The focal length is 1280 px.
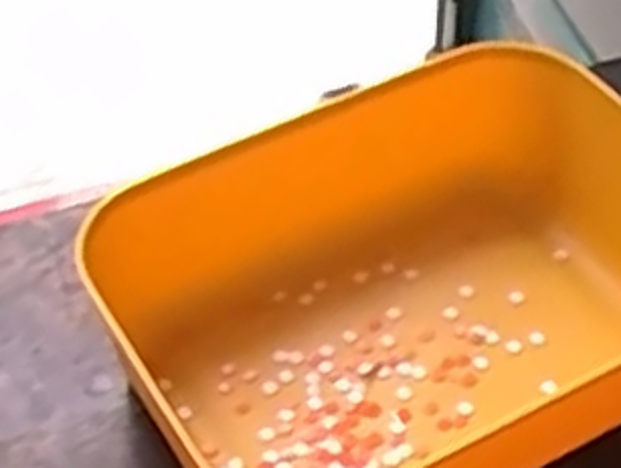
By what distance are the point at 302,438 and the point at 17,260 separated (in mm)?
137

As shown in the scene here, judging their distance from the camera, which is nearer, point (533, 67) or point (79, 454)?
point (79, 454)

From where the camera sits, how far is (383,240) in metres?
0.47

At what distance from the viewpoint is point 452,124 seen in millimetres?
464

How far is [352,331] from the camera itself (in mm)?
447

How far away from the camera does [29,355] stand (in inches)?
17.45

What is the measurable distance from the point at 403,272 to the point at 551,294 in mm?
53

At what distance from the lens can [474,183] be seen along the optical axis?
0.47 metres

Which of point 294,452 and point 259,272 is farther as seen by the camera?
point 259,272

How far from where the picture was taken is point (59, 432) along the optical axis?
1.382ft

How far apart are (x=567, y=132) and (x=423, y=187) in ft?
0.18

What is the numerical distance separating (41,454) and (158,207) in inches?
3.54

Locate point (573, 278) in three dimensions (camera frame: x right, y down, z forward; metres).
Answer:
(0.094, 0.016, 0.464)

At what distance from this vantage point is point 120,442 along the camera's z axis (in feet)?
1.37

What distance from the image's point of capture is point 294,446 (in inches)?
16.32

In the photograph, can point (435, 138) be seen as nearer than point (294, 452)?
No

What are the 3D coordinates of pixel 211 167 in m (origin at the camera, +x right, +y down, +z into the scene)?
(-0.033, -0.022, 0.429)

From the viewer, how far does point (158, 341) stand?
44.9 centimetres

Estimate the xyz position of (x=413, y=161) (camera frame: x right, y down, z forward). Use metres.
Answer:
(0.037, -0.026, 0.467)

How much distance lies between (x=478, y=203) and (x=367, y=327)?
0.07 metres

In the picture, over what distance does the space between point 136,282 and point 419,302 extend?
0.10 meters
